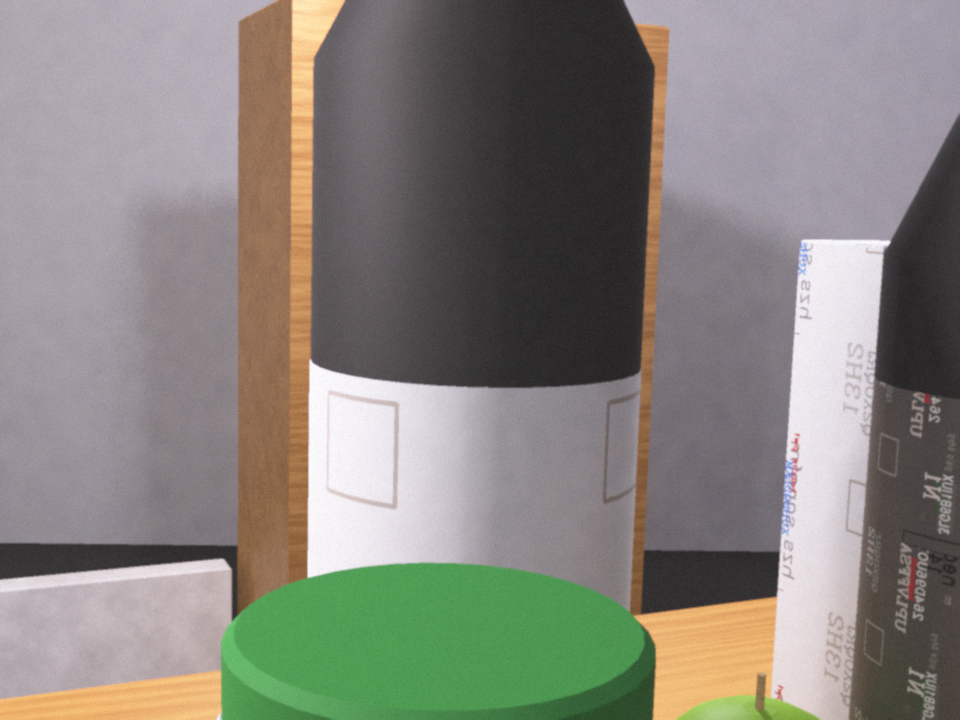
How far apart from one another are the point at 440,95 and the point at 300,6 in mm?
1490

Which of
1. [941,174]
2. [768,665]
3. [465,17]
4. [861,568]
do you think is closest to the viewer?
[465,17]

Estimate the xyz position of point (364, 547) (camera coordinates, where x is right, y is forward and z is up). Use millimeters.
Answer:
(-28, 294, -46)

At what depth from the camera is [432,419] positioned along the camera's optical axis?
0.927 feet

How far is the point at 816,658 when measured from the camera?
1.465 feet

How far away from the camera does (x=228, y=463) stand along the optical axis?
3209mm

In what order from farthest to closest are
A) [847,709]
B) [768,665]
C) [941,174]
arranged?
[768,665] > [847,709] > [941,174]

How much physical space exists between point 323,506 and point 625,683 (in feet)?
0.46

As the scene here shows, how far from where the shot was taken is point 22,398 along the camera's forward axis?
3154mm

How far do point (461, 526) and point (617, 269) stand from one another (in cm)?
7.2

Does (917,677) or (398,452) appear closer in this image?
(398,452)

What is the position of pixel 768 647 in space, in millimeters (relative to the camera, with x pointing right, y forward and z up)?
(131, 548, -130)

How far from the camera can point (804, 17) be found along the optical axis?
10.276 ft

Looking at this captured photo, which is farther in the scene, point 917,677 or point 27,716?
point 27,716

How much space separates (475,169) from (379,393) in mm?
58

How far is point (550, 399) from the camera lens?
0.28 metres

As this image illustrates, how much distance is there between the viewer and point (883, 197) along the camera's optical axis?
3209 mm

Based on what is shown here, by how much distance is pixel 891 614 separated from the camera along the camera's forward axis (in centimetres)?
34.1

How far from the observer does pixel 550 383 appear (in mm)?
284

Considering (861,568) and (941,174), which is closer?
(941,174)

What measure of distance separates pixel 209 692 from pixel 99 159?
9.230ft

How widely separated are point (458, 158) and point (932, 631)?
0.604 feet

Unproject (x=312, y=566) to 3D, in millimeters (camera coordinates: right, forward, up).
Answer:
(-44, 316, -54)
